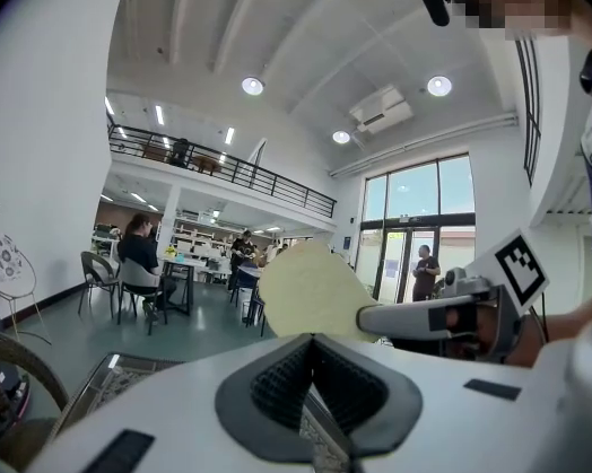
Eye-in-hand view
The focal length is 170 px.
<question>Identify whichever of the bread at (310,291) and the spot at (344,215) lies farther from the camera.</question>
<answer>spot at (344,215)</answer>
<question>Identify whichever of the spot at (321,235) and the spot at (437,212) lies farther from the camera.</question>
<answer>spot at (321,235)</answer>
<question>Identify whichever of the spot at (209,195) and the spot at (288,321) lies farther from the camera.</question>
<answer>spot at (209,195)</answer>
